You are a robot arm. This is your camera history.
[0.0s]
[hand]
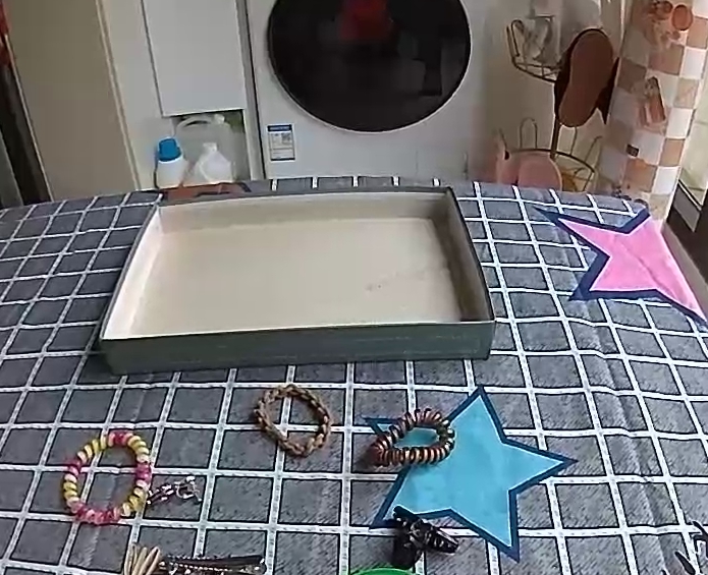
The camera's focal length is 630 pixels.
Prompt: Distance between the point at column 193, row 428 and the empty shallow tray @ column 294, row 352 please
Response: Approx. 0.091 m.

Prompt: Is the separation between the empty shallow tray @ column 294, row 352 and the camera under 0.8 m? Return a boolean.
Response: True

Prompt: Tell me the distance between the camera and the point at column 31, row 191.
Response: Approx. 1.404 m.

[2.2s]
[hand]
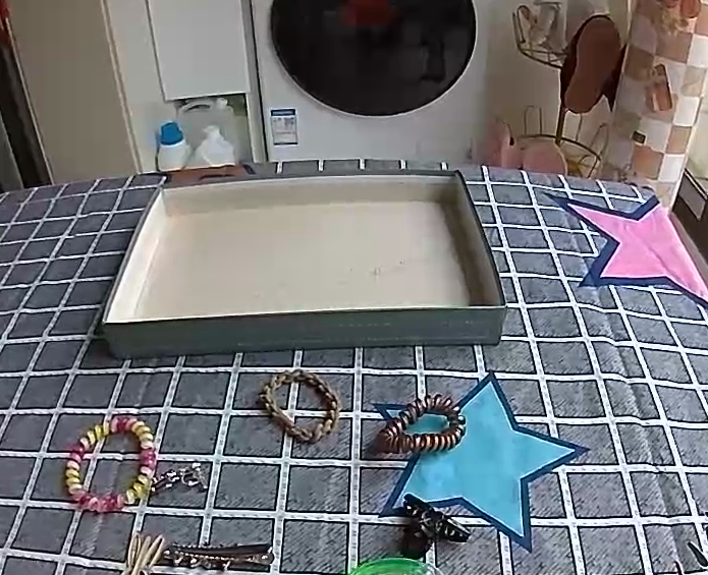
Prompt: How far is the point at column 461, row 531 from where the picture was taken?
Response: Approx. 0.329 m.

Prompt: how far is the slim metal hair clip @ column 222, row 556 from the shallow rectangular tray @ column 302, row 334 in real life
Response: Approx. 0.173 m.

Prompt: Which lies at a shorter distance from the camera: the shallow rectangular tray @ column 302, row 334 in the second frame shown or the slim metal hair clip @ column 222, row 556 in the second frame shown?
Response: The slim metal hair clip.

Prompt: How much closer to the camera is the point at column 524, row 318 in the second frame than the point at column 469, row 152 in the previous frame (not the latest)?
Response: 1.222 m.

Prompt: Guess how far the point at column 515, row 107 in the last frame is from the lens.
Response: Approx. 1.624 m.

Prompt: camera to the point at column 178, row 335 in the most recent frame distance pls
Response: Approx. 0.438 m.

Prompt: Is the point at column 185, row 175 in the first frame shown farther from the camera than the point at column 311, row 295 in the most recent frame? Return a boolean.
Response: True

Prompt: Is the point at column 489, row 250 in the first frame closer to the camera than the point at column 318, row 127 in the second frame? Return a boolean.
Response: True

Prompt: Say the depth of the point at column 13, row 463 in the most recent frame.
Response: Approx. 0.377 m.

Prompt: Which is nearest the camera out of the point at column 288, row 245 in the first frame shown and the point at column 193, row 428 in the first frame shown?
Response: The point at column 193, row 428 in the first frame shown.

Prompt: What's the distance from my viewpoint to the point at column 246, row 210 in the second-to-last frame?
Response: Approx. 0.617 m.

